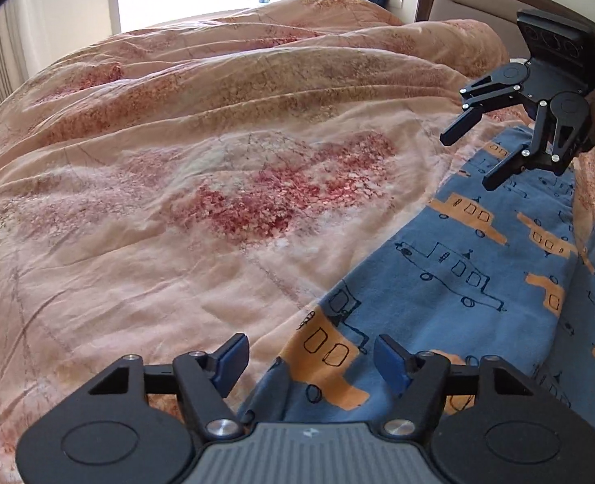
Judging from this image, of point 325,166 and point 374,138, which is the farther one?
point 374,138

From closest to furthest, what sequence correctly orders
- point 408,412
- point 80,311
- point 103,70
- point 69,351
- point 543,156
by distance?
point 408,412, point 69,351, point 80,311, point 543,156, point 103,70

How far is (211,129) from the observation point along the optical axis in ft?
1.159

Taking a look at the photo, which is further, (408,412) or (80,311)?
(80,311)

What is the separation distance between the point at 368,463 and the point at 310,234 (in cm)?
21.1

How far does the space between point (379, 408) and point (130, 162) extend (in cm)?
34.8

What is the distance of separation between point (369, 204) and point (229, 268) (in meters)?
0.144

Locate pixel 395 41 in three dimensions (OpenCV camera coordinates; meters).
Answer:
(0.225, -0.485, 0.584)

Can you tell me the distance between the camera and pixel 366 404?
0.138 meters

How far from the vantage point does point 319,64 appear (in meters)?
0.445

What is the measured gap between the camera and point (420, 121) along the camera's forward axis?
0.406 m

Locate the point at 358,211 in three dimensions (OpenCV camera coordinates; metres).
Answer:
(0.055, -0.029, 0.274)

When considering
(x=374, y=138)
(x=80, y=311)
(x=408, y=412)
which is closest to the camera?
(x=408, y=412)

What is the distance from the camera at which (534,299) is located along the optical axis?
0.606ft

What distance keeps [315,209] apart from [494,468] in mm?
251

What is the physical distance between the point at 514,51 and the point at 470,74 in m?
0.876

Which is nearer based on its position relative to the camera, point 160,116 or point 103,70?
point 160,116

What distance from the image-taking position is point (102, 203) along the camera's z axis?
0.832ft

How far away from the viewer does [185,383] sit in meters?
0.075

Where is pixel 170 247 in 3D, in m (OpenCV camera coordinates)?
(-0.102, 0.003, 0.230)

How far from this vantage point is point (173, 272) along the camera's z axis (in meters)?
0.214

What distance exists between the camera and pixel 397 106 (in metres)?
0.431

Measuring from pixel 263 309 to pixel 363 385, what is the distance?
3.26 inches
